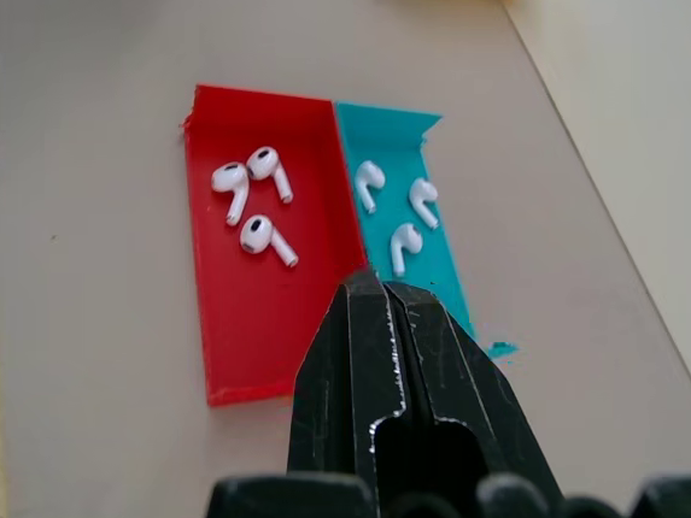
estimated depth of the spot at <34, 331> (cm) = 19
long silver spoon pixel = Not in frame
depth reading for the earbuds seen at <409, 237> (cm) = 27
